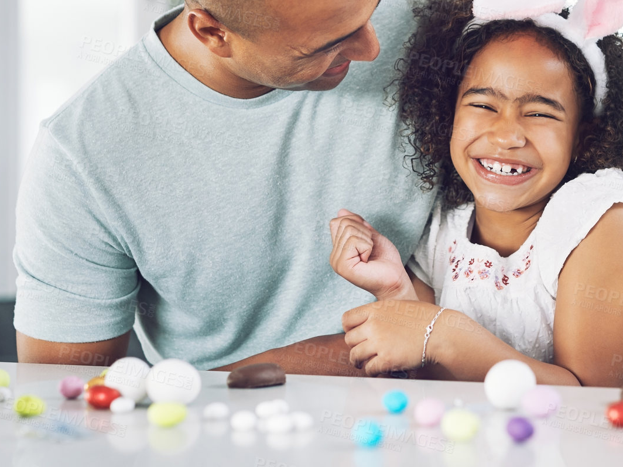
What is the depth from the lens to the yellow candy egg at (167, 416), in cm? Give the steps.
Opposite edges: (147, 414), (186, 414)
True size across the line of sight ≈ 3.1 cm
Size in pixels = 186 - 147 = 39 px
Focal length ≈ 850 px
Depth = focal length * true size / size in pixels = 850 * 3.1 / 39 = 67.6 cm
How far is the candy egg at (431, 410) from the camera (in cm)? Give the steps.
Opposite edges: (413, 411), (444, 411)
True size across the line of sight ≈ 2.5 cm
Size in pixels = 444 - 413 = 31 px
Depth = focal length * true size / size in pixels = 850 * 2.5 / 31 = 68.5 cm
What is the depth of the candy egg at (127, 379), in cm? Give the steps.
Opposite edges: (105, 373), (146, 393)
True size across the line of sight ≈ 4.0 cm
Size in pixels = sqrt((146 - 105)^2 + (393 - 373)^2) = 46 px
Depth = focal length * true size / size in pixels = 850 * 4.0 / 46 = 73.9 cm
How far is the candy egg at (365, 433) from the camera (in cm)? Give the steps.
Opposite edges: (351, 434), (383, 434)
True size across the line of sight ≈ 2.3 cm
Size in pixels = 383 - 351 = 32 px
Depth = focal length * true size / size in pixels = 850 * 2.3 / 32 = 61.1 cm
